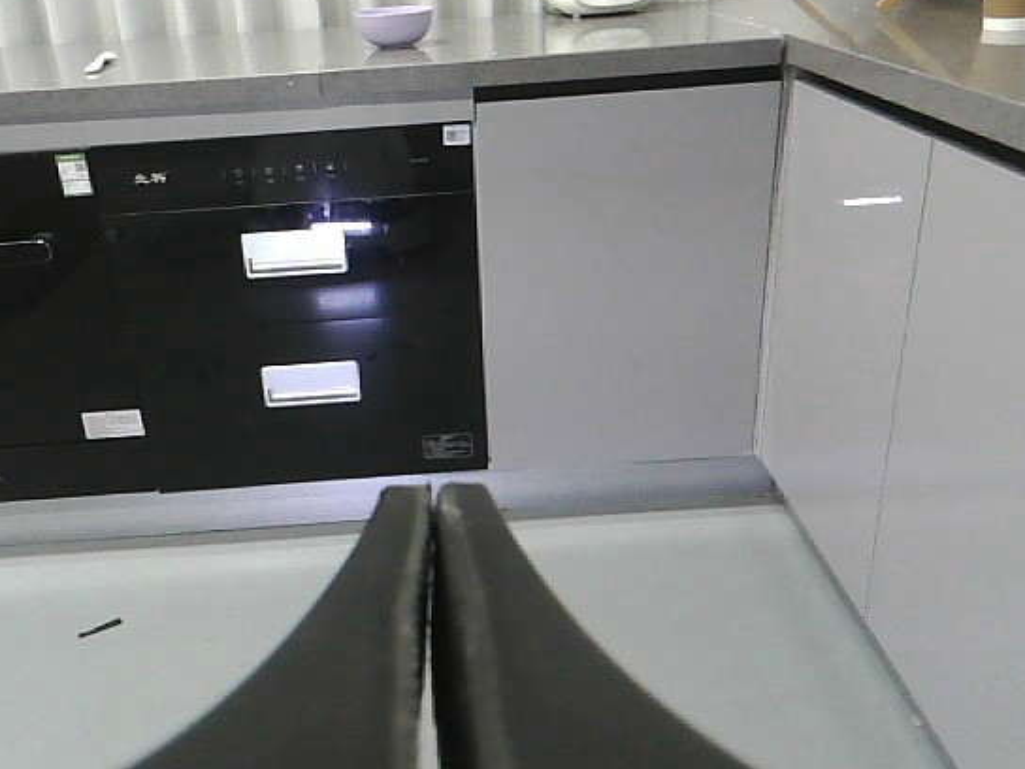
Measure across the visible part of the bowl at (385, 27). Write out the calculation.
Physical size ≈ 11.2 cm
Edges: (358, 27), (428, 27)
Apparent size = 428 - 358 = 70 px
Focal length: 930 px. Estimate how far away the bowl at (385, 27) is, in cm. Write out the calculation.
Depth = focal length × physical size / apparent size = 930 × 11.2 / 70 = 148.8 cm
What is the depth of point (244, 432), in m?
1.611
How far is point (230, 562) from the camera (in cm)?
163.8
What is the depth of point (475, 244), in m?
1.477
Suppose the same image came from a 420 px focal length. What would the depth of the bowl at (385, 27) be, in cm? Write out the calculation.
Depth = focal length × physical size / apparent size = 420 × 11.2 / 70 = 67.2 cm
